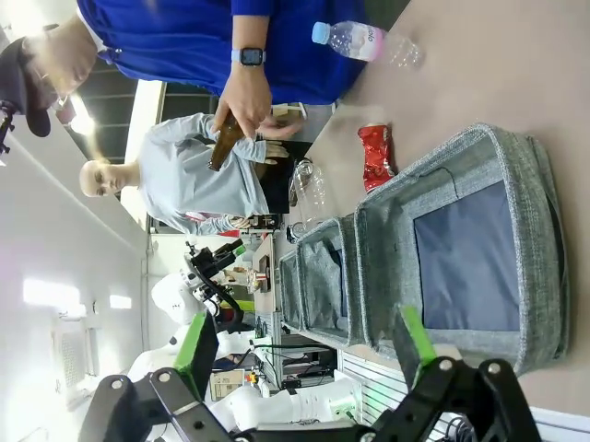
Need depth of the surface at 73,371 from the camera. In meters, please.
2.27 m
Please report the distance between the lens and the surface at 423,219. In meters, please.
0.45 m
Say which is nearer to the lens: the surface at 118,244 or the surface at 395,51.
the surface at 395,51
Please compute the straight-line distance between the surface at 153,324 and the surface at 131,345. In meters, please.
0.79 m
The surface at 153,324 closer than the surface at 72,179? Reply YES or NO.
NO
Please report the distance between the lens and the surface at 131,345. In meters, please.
3.97 m
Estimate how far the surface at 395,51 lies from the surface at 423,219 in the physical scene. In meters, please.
0.25 m
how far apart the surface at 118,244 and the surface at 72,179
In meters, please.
1.49 m
